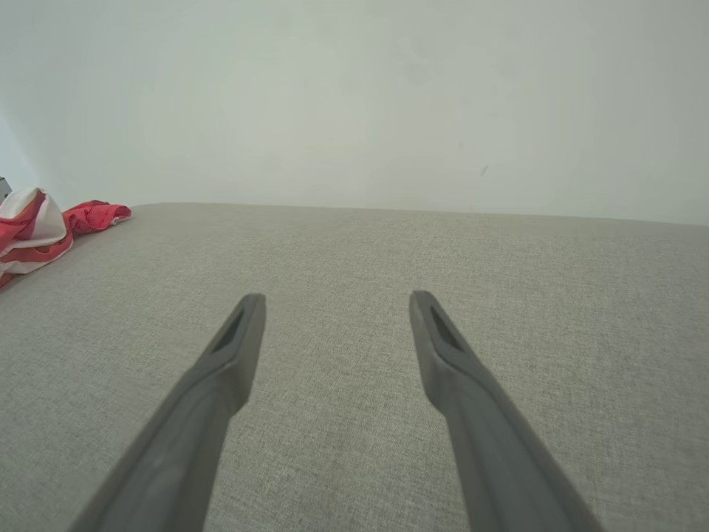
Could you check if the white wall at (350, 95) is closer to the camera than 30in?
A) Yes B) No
A) Yes
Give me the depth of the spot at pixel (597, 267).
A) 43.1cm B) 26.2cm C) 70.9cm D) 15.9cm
B) 26.2cm
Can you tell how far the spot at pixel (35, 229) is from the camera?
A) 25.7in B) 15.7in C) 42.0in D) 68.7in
B) 15.7in
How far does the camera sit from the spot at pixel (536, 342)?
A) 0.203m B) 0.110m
A) 0.203m
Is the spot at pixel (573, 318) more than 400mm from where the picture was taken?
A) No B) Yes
A) No
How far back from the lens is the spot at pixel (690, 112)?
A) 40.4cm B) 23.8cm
A) 40.4cm
